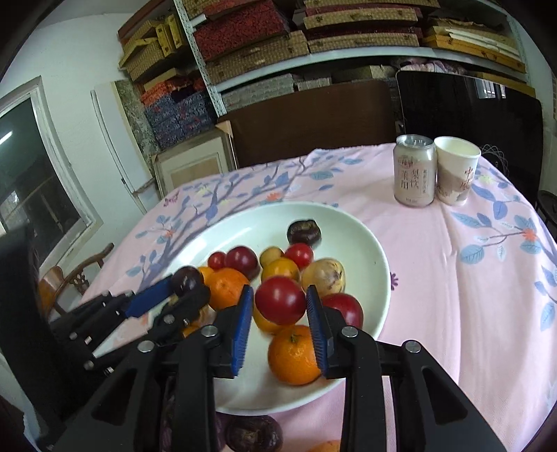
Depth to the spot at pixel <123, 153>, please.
103.3 centimetres
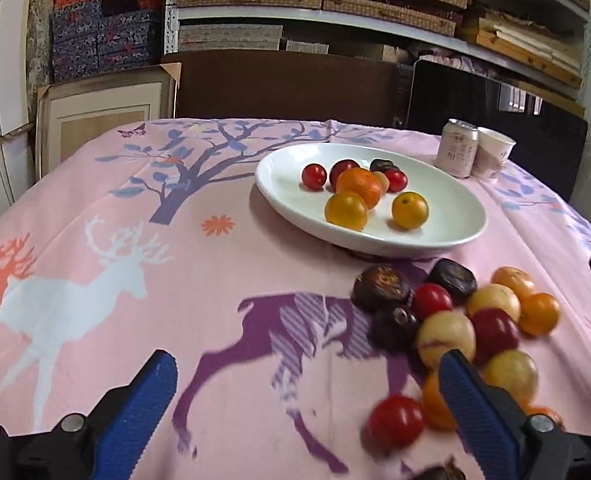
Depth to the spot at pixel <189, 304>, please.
22.1 centimetres
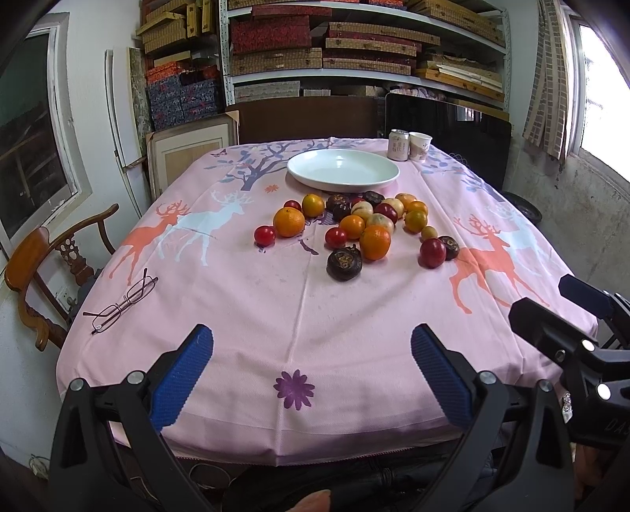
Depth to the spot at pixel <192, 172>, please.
59.9 centimetres
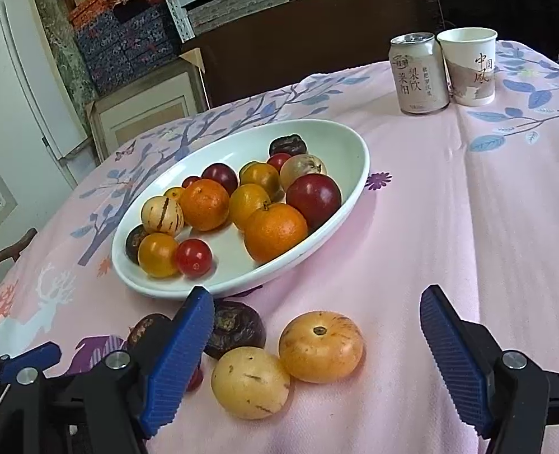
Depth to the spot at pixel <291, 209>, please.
23.6 centimetres
